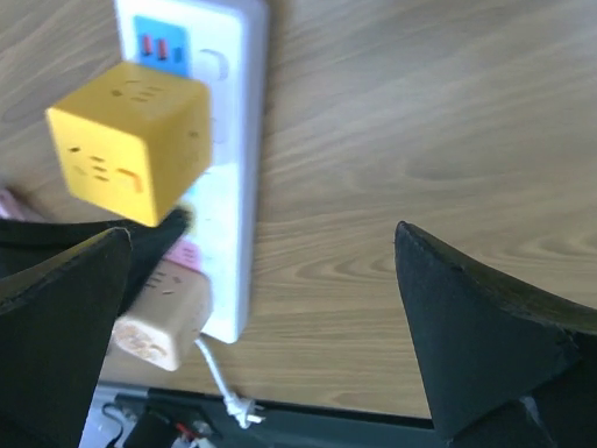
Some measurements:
**Would the robot find the yellow cube at (130, 132) narrow enough for its fingers, which open to 6.4cm? (Y/N)**
N

**The yellow cube at (130, 132) stays put while the plug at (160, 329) is moved to it. Is that move closer to the camera or farther from the camera?**
closer

**Up or down in the image: which way must the plug move to reach the yellow cube at (130, 132)?**
up

